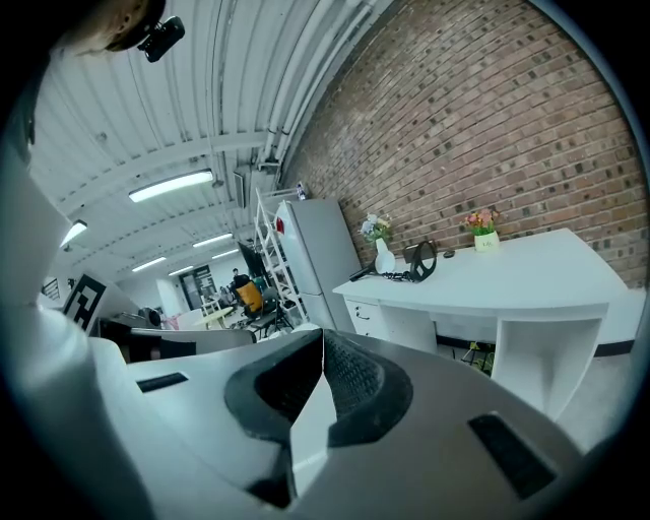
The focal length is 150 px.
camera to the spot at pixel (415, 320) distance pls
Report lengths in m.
0.82 metres
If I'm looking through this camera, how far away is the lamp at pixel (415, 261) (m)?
0.56 metres
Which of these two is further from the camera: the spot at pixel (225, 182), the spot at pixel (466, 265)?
the spot at pixel (225, 182)
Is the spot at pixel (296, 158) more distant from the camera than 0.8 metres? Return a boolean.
true
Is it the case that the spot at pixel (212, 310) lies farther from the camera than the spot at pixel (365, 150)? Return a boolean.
true
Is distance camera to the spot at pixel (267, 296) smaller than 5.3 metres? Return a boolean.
true
